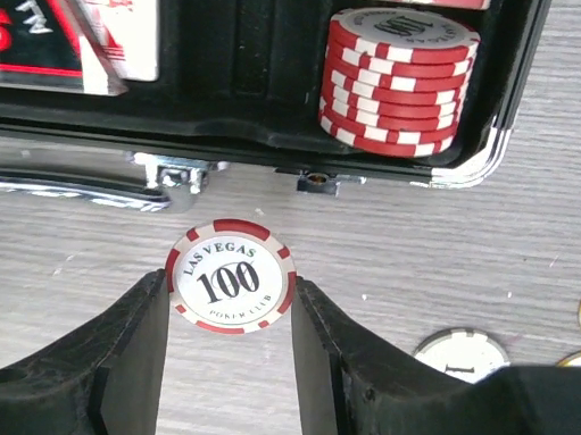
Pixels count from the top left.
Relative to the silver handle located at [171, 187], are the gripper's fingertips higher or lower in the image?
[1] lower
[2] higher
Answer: [1]
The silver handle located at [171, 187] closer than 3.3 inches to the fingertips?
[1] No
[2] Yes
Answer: [2]
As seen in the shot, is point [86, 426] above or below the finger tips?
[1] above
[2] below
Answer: [2]
